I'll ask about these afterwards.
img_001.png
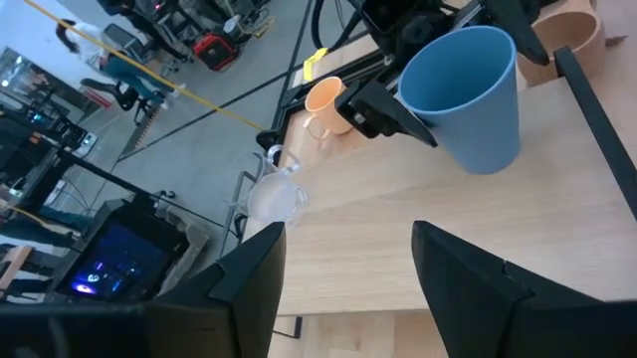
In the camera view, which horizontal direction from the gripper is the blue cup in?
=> right
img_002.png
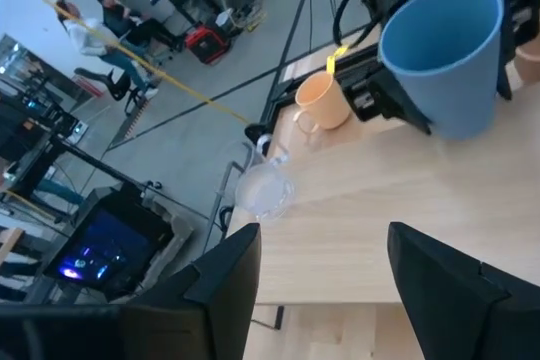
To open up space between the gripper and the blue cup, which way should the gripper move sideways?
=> left
